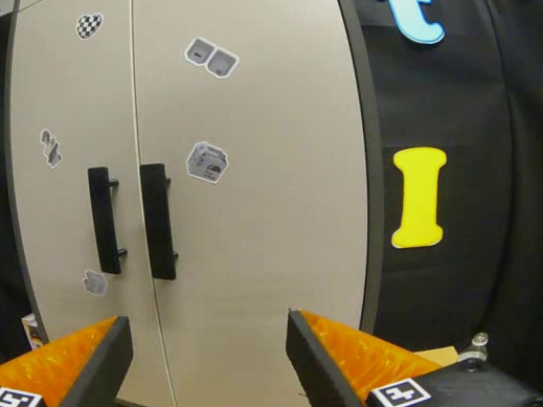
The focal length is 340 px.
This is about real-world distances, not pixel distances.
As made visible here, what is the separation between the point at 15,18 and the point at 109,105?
31.1cm

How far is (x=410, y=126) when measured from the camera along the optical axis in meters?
0.889

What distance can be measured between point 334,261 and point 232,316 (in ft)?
0.467

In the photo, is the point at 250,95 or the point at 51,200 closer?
the point at 250,95

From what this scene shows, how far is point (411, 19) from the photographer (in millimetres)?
835

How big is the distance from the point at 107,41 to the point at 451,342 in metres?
1.332

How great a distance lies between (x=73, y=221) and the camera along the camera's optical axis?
0.407 meters

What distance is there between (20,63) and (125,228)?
354 millimetres

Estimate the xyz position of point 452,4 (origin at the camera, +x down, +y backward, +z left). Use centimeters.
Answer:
(-70.8, -83.1, -66.3)

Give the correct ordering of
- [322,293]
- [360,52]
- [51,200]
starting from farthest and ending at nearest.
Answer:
[51,200] > [322,293] > [360,52]

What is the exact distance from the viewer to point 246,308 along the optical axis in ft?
1.246

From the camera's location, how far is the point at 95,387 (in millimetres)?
87

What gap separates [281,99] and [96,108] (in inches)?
9.23

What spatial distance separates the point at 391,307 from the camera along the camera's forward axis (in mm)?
962

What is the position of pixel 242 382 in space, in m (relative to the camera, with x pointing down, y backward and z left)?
(0.280, -0.405, 0.026)

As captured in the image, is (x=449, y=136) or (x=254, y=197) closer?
(x=254, y=197)

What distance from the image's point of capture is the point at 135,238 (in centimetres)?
38.8

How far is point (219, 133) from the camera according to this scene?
1.139ft

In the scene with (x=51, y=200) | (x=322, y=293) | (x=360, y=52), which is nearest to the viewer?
(x=360, y=52)

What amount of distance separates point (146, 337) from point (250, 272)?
19.8cm

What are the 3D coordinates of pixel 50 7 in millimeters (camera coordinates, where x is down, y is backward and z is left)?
(-344, -352, 327)

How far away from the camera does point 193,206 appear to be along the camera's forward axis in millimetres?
367

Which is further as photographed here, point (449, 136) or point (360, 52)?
point (449, 136)
